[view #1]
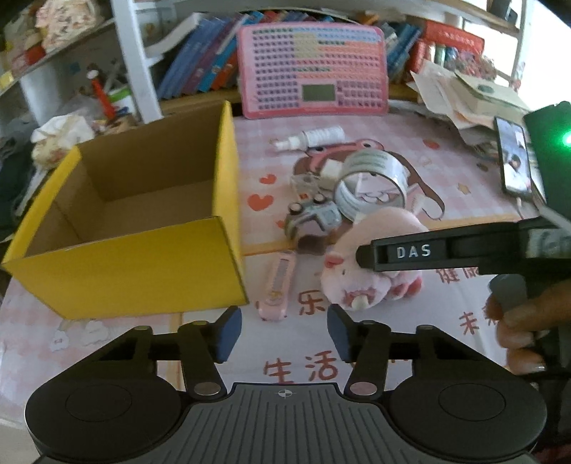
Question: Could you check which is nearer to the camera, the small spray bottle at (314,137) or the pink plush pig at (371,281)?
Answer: the pink plush pig

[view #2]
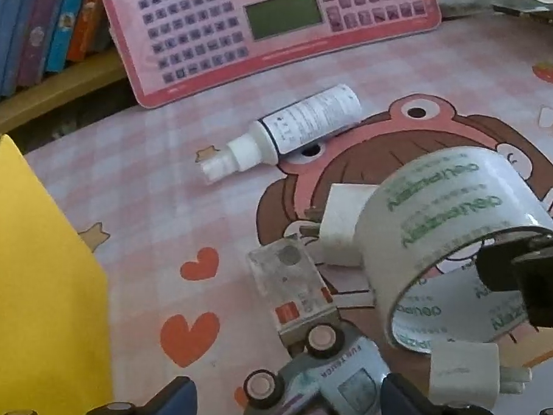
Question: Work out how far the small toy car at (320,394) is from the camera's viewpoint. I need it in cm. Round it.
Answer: roughly 16 cm

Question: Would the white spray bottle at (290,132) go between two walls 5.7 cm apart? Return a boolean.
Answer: true

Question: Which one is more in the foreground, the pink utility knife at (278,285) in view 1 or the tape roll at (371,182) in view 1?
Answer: the pink utility knife

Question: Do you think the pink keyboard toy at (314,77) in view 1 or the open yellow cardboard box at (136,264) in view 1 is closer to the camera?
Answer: the open yellow cardboard box

